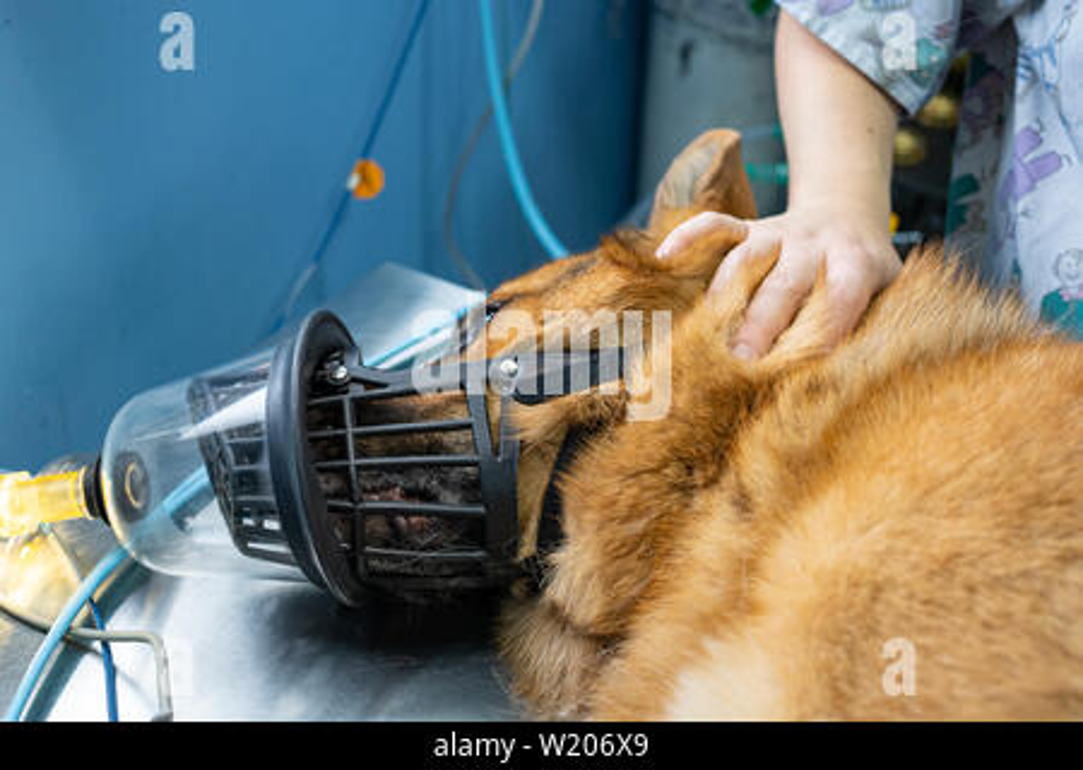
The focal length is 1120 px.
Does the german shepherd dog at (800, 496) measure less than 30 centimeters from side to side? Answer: No.
